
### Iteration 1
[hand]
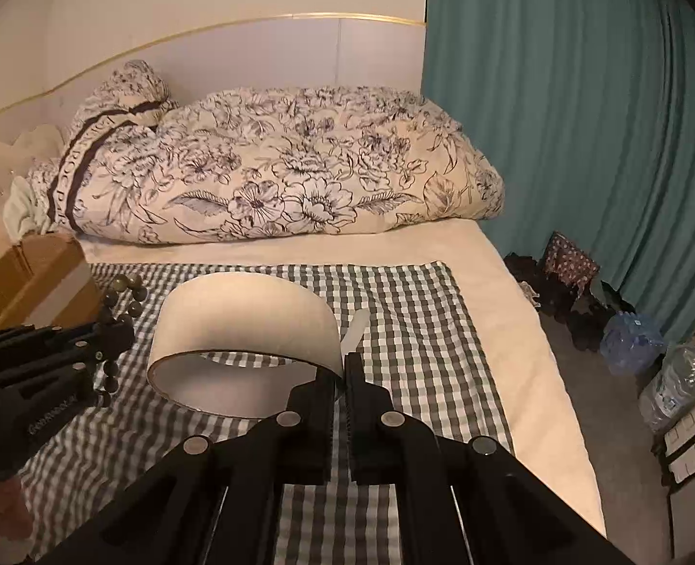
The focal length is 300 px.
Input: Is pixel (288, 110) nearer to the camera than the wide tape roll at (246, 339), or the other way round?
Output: The wide tape roll at (246, 339)
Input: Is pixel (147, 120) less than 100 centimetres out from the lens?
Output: Yes

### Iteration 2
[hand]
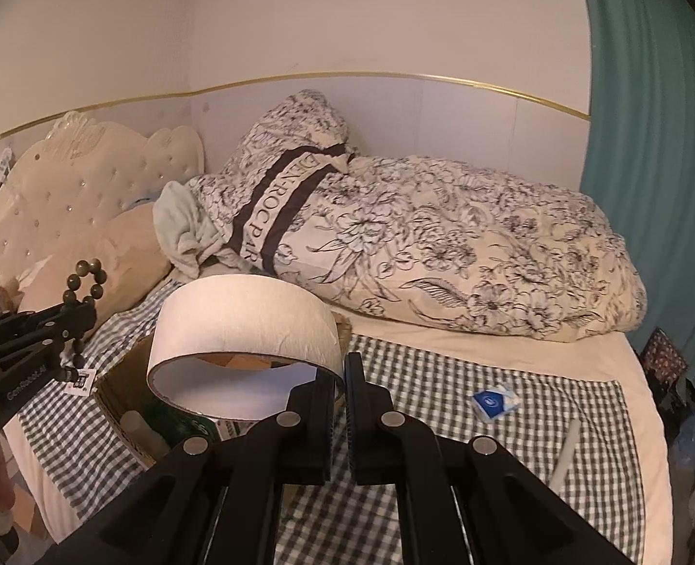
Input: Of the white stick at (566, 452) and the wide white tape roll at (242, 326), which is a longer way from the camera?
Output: The white stick
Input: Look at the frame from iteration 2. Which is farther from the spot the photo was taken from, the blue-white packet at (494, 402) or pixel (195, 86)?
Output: Pixel (195, 86)
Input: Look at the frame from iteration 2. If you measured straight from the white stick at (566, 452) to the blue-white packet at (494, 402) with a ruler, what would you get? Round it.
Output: 16 centimetres

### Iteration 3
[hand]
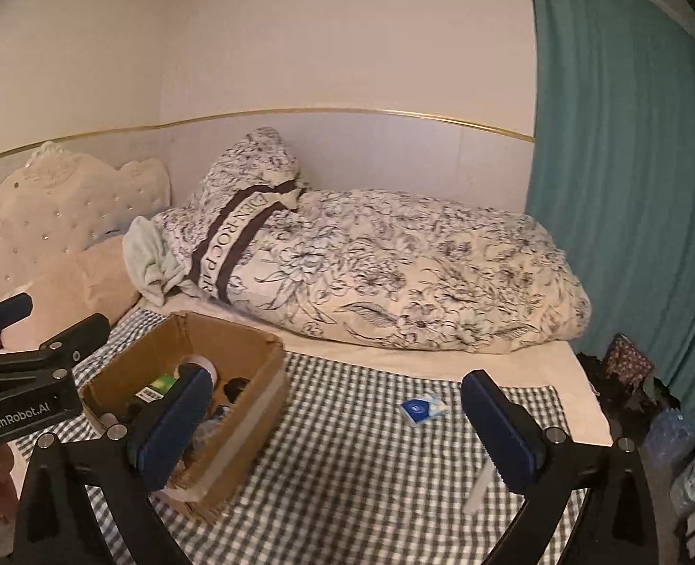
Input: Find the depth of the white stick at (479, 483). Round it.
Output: 35 centimetres
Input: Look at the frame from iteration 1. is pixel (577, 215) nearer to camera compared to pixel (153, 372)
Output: No

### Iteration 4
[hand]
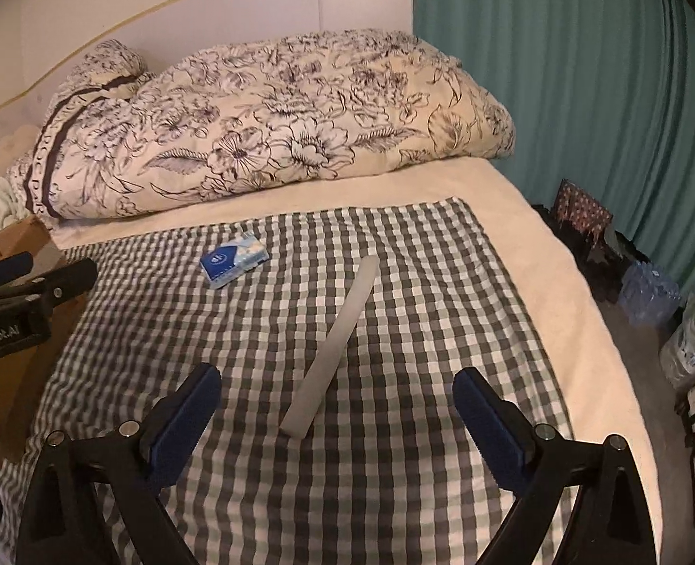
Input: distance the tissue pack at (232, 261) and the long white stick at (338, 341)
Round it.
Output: 15 centimetres

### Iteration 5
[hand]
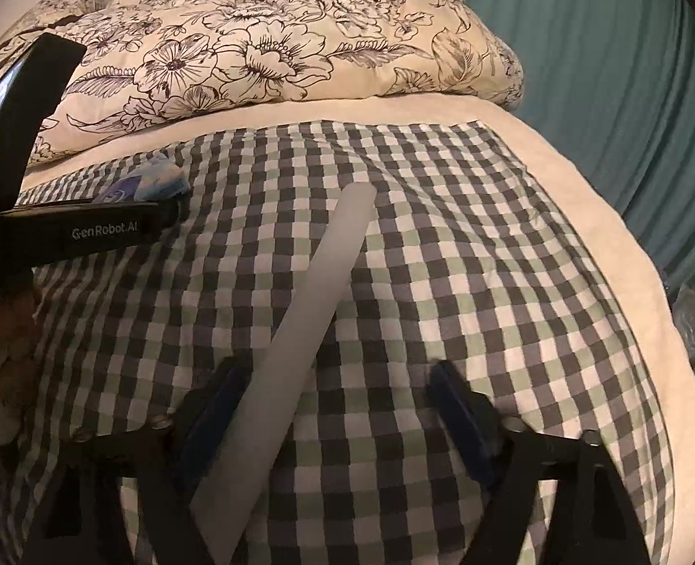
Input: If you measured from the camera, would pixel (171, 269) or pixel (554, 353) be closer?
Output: Pixel (554, 353)
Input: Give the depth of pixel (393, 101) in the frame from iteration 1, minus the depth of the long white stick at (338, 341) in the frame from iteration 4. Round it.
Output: 41 centimetres
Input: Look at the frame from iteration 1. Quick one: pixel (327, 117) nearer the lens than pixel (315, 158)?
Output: No
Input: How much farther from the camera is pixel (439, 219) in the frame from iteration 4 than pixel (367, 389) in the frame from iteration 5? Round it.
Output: 25 centimetres
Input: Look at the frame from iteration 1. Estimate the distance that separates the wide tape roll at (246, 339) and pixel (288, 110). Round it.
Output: 72 centimetres
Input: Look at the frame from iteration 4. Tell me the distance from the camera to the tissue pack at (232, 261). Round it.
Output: 31 centimetres
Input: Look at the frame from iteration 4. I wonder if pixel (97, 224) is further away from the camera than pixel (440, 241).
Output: Yes
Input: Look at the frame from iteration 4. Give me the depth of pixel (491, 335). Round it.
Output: 24 centimetres
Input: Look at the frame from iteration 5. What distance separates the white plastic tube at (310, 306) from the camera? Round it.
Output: 13 centimetres
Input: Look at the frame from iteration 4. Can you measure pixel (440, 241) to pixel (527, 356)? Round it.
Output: 17 centimetres
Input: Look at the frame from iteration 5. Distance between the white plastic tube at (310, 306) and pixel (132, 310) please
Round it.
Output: 10 centimetres
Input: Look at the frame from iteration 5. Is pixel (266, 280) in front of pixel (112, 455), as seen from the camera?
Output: No
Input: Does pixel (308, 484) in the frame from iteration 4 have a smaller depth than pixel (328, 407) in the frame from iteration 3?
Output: Yes
